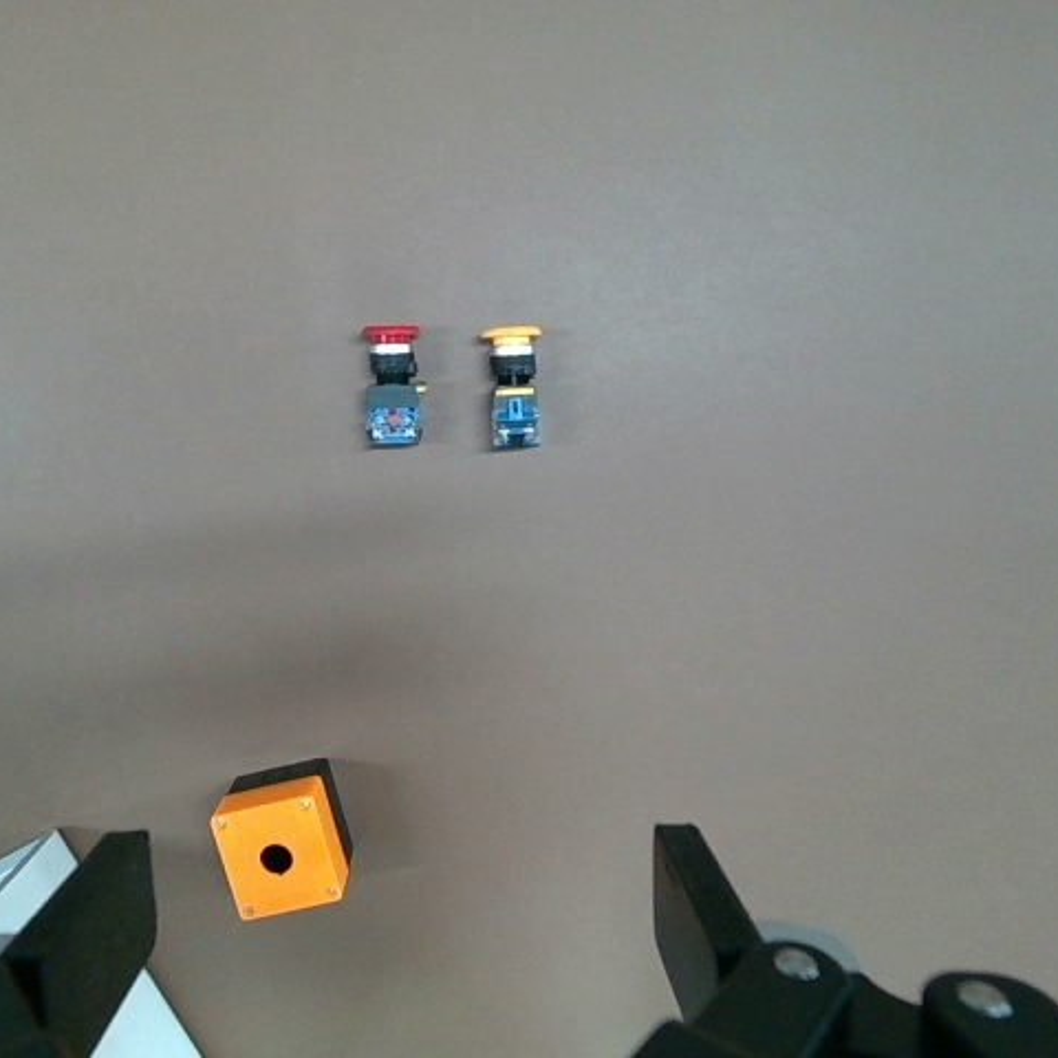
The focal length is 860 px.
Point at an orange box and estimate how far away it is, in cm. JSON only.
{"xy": [281, 825], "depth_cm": 56.5}
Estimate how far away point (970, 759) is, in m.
0.611
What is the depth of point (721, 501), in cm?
58.6
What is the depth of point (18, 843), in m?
0.634
